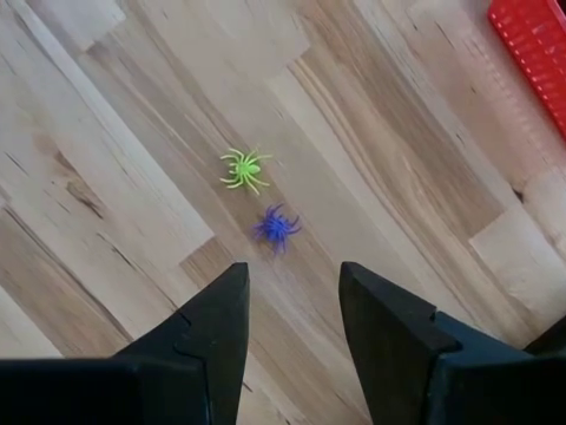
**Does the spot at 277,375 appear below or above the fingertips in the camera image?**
In the camera image, the spot at 277,375 is below the fingertips.

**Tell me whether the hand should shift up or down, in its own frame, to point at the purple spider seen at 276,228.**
For pointing at the purple spider seen at 276,228, the required vertical shift in the gripper's own frame is down.

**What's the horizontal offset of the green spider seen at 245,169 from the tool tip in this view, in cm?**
The left/right gap between the gripper fingers and the green spider seen at 245,169 measures 2.3 centimeters left.

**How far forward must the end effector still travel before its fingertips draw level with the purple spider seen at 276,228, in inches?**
To be level with the purple spider seen at 276,228, the gripper must still advance 5.5 inches.

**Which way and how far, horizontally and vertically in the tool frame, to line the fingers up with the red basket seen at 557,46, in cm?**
Aligning the claw with the red basket seen at 557,46 in the tool frame takes 15.6 centimeters right and 6.9 centimeters up.

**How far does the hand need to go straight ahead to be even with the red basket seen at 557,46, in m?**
Ignoring sideways offset, the red basket seen at 557,46 is ahead of the fingertips along the tool axis by 0.139 meters.

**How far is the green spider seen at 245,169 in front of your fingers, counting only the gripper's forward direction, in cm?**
Along where the gripper points, the separation between its tips and the green spider seen at 245,169 is 15.2 centimeters.

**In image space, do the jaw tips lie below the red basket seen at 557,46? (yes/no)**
Yes.

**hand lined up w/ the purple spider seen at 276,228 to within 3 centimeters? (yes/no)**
No

